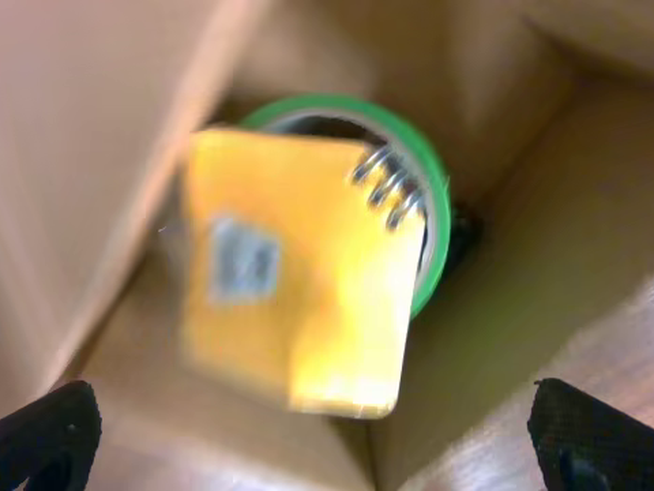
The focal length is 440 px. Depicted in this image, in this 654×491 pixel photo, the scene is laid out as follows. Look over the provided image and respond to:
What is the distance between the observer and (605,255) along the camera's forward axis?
0.146 metres

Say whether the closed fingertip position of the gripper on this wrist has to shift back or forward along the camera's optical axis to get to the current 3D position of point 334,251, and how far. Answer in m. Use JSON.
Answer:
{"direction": "forward", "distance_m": 0.042}

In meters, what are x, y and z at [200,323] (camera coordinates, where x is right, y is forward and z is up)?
(-0.044, 0.154, -0.027)

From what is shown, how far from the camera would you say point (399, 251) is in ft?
0.443

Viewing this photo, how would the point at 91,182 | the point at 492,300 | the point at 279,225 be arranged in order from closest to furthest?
the point at 279,225, the point at 492,300, the point at 91,182

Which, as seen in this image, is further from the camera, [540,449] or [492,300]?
[492,300]

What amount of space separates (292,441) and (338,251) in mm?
92

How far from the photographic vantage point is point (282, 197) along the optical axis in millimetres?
142

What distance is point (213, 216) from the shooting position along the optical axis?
0.489 ft

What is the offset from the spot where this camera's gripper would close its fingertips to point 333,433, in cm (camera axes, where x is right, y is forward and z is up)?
(0.5, 9.7, -4.8)

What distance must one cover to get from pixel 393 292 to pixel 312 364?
3.6 centimetres

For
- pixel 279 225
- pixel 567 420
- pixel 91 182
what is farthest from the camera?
pixel 91 182

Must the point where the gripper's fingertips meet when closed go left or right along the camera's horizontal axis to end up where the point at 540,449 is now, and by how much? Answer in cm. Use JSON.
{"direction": "right", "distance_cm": 4.8}

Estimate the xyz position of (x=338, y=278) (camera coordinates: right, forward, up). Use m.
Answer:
(0.003, 0.137, -0.010)

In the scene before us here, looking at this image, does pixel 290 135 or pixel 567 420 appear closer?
pixel 567 420

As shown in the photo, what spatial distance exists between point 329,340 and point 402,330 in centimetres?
2.4

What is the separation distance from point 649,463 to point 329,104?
0.126 meters

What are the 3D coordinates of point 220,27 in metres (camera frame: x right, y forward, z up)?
(-0.046, 0.189, 0.094)

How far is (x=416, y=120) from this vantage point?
0.689ft

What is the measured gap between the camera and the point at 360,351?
144 millimetres

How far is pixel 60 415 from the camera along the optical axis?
0.081m

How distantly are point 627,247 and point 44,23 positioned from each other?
0.794 feet

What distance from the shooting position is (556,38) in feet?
0.616

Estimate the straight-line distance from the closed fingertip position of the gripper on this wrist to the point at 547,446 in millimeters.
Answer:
48

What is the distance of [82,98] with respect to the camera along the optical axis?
20.2 cm

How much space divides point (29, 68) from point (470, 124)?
0.204m

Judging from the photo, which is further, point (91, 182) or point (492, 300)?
point (91, 182)
